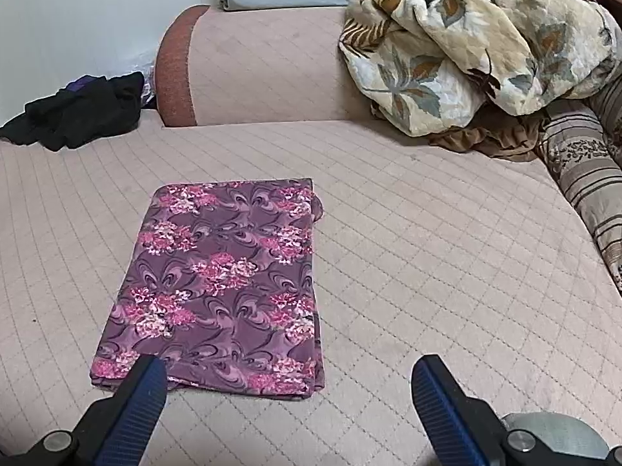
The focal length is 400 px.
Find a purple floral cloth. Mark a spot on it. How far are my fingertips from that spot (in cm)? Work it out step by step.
Where the fingertips would meet: at (294, 362), depth ~ 12.9 cm
Purple floral cloth: at (215, 296), depth ~ 40.5 cm
Ahead = object depth - fingertip depth = 40.5 - 12.9 = 27.6 cm
Right of the fingertips ~ -7.9 cm
Down from the fingertips ~ 0.9 cm
Distance = sqrt(ahead**2 + right**2 + down**2) = sqrt(27.6**2 + (-7.9)**2 + 0.9**2) = 28.7 cm
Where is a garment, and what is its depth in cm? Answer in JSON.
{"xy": [104, 106], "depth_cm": 73.6}
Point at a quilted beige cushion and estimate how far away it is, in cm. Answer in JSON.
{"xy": [462, 258], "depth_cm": 46.9}
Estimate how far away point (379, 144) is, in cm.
67.7
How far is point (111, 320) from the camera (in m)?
0.380
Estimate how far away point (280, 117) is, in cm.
78.9
